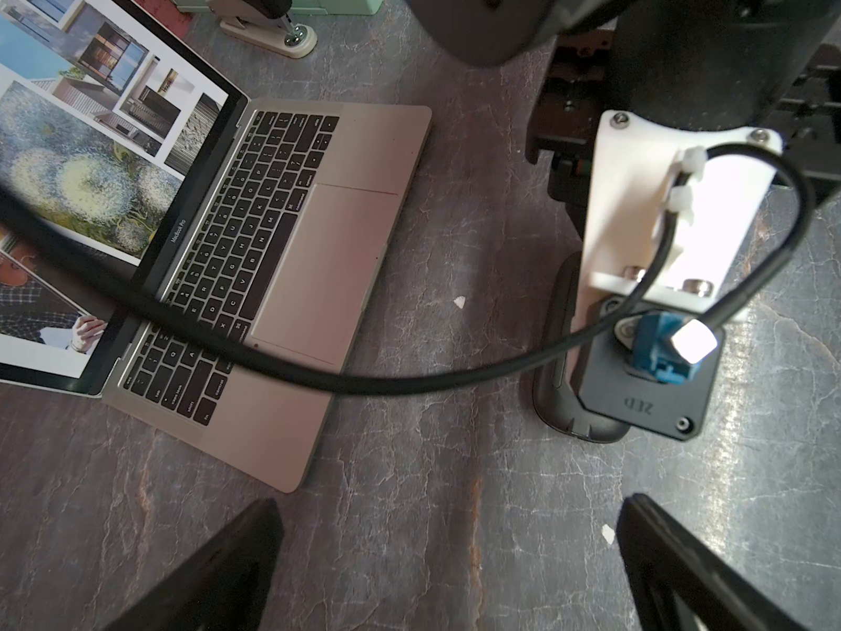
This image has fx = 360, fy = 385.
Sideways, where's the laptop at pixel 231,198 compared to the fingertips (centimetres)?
20.9 to the left
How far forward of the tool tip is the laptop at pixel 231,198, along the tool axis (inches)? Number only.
11.2
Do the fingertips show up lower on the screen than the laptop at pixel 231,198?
yes
